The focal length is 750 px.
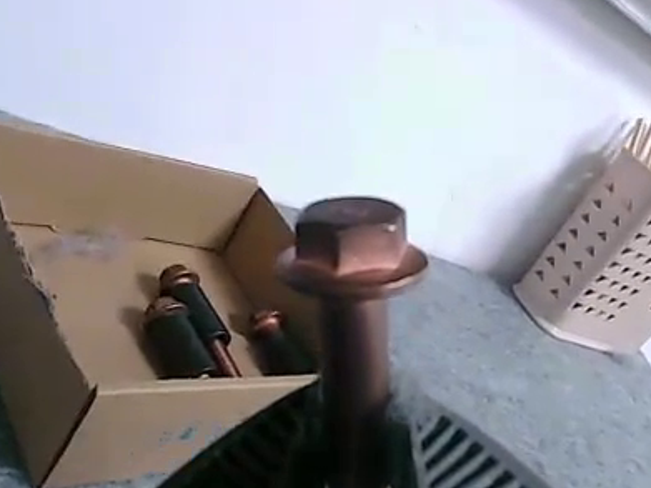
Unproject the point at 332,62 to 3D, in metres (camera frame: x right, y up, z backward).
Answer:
(0.005, 0.118, -0.498)

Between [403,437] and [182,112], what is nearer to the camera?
[403,437]

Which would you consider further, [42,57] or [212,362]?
[42,57]

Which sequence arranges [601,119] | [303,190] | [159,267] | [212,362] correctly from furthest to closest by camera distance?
[601,119], [303,190], [159,267], [212,362]

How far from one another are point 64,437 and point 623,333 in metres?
0.582

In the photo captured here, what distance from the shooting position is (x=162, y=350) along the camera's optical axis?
33.8cm

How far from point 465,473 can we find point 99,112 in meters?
0.413

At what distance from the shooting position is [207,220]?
1.388ft

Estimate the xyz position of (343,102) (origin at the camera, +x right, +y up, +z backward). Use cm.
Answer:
(1.3, 9.6, -51.9)

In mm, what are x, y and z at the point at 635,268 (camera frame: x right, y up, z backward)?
(269, -21, -636)

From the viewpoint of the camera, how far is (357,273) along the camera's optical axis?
105mm

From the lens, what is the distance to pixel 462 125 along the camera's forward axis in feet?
1.855

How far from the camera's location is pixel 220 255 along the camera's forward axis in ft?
1.449

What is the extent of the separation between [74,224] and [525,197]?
0.392 meters

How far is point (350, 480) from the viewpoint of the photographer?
0.117 meters

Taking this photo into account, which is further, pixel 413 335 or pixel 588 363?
pixel 588 363

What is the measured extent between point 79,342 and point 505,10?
35.9 centimetres

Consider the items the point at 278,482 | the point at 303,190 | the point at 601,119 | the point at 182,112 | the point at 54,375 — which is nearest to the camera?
the point at 278,482

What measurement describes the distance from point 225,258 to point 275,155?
115 mm

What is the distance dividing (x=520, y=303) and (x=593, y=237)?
3.41 inches

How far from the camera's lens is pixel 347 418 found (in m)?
0.117

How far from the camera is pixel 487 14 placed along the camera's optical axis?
1.681ft

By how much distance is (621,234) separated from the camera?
61.1cm
